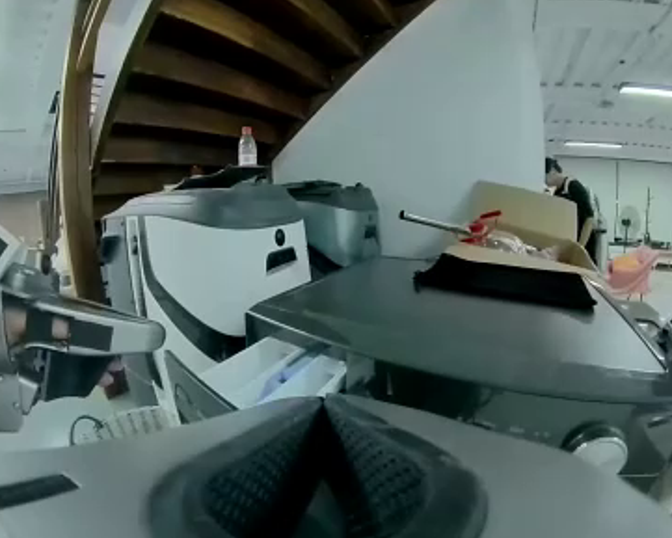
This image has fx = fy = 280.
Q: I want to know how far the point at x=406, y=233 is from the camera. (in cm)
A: 171.2
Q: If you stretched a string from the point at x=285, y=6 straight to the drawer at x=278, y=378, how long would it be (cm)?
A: 145.9
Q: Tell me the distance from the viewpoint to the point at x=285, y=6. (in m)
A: 0.959
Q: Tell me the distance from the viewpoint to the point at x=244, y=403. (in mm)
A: 324
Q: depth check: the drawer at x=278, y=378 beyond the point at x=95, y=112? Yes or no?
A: no
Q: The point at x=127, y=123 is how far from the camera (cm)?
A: 105.9
